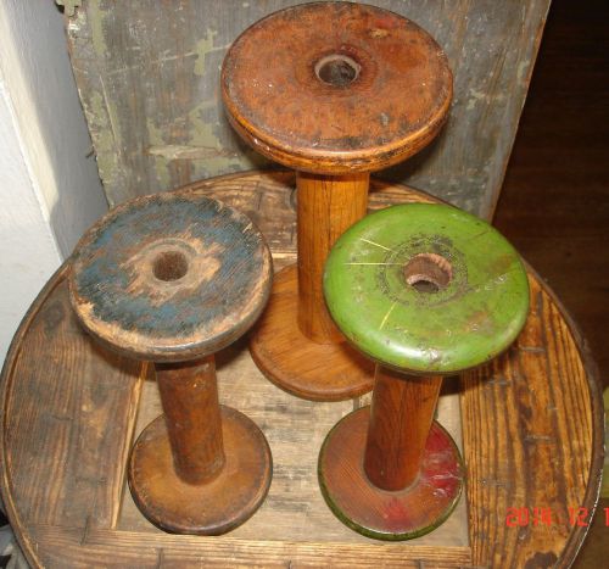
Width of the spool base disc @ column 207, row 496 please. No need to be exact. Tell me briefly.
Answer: The spool base disc @ column 207, row 496: about 0.09 metres.
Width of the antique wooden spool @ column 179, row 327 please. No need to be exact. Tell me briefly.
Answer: The antique wooden spool @ column 179, row 327: about 0.09 metres.
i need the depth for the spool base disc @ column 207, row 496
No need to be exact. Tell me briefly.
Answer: Roughly 0.84 metres from the viewpoint.
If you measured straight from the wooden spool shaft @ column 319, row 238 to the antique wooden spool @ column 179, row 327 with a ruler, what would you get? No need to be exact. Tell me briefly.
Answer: 0.18 metres
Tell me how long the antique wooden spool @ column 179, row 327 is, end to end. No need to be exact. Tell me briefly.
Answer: Around 0.19 metres, longest side.
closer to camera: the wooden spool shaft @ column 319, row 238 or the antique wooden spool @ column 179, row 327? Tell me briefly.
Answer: The antique wooden spool is the nearer one.
